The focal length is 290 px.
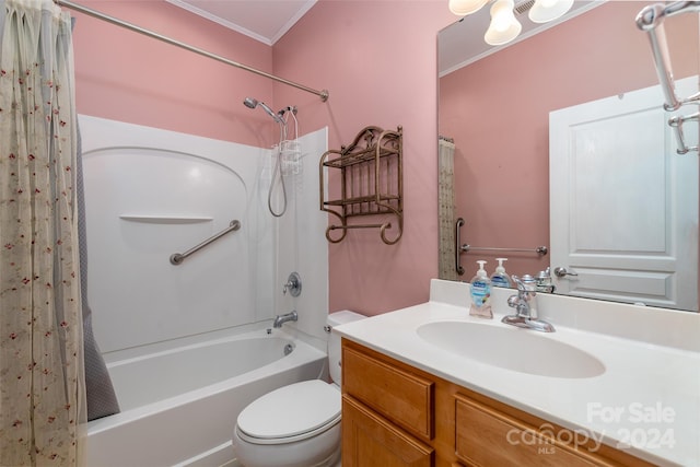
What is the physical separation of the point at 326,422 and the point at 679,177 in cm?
136

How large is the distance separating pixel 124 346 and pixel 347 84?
6.67 feet

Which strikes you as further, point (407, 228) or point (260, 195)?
point (260, 195)

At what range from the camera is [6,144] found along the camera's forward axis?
3.52 ft

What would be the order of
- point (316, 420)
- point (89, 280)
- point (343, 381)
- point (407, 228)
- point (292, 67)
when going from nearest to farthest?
point (343, 381) → point (316, 420) → point (407, 228) → point (89, 280) → point (292, 67)

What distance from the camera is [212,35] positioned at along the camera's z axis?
2.09m

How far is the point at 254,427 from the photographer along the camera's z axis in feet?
3.60

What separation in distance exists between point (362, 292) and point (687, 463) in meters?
1.29

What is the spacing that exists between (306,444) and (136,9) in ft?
8.23

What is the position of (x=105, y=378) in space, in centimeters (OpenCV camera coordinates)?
(-103, 62, 125)

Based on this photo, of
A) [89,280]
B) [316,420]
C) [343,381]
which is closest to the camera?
[343,381]

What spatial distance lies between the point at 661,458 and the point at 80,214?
6.05ft

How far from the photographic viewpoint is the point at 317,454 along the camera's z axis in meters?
1.10

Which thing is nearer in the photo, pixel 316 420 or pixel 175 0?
pixel 316 420

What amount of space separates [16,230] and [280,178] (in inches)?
55.4

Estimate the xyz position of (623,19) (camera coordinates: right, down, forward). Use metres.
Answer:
(0.80, -0.62, 0.86)

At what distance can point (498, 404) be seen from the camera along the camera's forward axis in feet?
1.90

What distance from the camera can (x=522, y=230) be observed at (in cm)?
108

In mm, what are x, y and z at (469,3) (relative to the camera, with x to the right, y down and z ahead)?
(427, -819, 1050)

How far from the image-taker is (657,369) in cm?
65

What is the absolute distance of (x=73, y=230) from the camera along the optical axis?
1.17m

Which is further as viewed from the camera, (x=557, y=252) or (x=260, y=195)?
(x=260, y=195)

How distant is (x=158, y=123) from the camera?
1.88 meters
